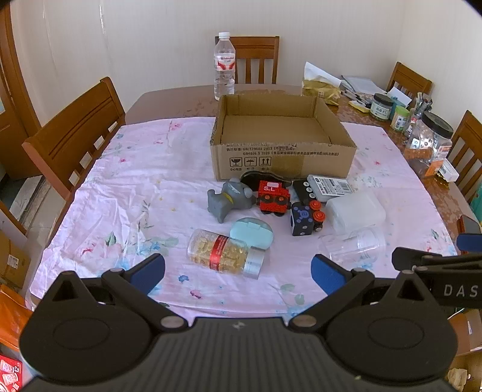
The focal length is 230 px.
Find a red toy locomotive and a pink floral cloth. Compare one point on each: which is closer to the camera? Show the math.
Red toy locomotive: pixel (273, 197), depth ≈ 33.5 cm
Pink floral cloth: pixel (126, 193), depth ≈ 37.4 cm
Compare the depths: 33.5 < 37.4
Closer: red toy locomotive
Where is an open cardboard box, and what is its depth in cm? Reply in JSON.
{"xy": [280, 158], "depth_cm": 35.9}
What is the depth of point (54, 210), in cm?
127.7
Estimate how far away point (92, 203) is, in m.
0.361
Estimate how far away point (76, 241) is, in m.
0.301
